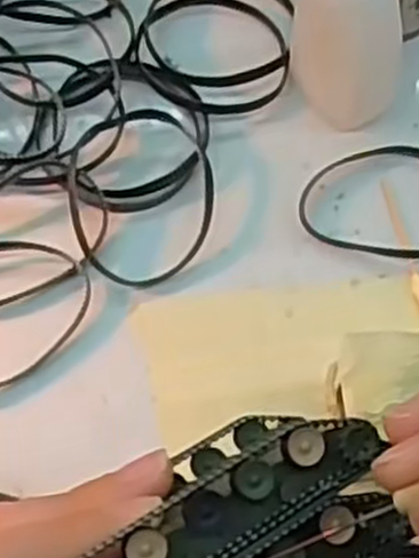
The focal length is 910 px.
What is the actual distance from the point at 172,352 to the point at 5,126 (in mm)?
121

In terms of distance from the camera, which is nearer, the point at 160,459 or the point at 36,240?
the point at 160,459

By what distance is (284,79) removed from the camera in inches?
13.94

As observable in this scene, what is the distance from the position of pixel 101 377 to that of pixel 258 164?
10.0 cm

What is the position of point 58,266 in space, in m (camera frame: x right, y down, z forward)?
(-0.052, -0.004, 0.320)

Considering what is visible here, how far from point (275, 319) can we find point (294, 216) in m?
0.042

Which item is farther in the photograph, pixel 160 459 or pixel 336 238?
pixel 336 238

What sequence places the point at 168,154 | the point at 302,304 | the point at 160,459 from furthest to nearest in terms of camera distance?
the point at 168,154 > the point at 302,304 > the point at 160,459

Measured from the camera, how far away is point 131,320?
311 millimetres

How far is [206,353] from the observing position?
0.996 ft

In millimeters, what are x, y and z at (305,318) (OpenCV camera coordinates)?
(33, 14, 308)

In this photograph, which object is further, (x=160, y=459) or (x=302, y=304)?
(x=302, y=304)

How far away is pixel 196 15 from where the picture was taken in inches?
14.61

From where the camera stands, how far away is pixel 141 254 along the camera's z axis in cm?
32.1

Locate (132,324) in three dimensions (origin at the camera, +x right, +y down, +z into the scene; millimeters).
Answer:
(-26, 15, 310)

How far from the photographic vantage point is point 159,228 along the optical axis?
326mm

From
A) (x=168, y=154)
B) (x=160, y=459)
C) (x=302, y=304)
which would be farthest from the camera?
(x=168, y=154)

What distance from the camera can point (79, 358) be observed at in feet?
1.001

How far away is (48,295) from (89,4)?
12.9 centimetres

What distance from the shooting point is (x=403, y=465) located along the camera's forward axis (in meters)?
0.153

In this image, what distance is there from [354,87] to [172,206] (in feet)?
0.257

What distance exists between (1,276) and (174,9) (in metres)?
0.132

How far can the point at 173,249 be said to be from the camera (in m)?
0.321
